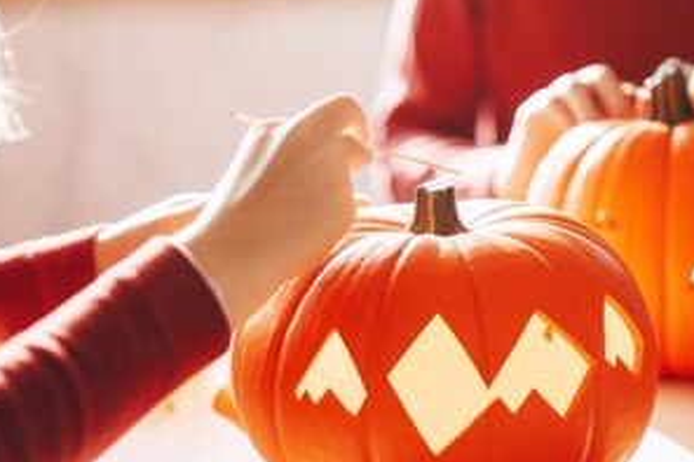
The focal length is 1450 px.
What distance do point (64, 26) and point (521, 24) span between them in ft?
2.48

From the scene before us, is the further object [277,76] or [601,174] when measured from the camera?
[277,76]

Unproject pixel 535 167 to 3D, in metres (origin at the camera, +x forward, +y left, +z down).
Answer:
(1.10, -0.15, -0.05)

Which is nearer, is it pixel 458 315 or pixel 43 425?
pixel 43 425

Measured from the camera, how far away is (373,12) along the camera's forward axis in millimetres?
2370

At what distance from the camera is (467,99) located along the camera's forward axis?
5.58ft

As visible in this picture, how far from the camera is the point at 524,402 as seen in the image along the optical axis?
785 mm

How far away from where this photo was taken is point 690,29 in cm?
164

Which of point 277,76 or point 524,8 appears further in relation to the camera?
point 277,76

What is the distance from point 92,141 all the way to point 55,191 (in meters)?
0.09

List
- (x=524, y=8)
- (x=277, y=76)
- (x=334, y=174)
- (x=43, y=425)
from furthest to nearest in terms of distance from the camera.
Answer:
(x=277, y=76) → (x=524, y=8) → (x=334, y=174) → (x=43, y=425)

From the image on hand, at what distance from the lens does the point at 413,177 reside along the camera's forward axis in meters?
1.54

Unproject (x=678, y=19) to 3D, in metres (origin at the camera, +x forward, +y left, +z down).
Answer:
(1.65, -0.38, -0.24)

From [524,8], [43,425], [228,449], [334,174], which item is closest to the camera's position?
[43,425]

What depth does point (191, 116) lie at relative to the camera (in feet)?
7.40

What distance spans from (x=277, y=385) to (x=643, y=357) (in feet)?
0.70

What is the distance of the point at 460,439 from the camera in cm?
78

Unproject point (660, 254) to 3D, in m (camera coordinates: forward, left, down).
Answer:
(1.01, -0.22, 0.02)

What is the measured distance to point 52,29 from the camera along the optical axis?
6.97ft

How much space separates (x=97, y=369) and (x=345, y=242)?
0.22 metres

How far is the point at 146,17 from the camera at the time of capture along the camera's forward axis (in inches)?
85.7

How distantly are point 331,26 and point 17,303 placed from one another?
1.47 meters

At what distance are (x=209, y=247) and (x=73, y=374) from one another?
0.32 feet
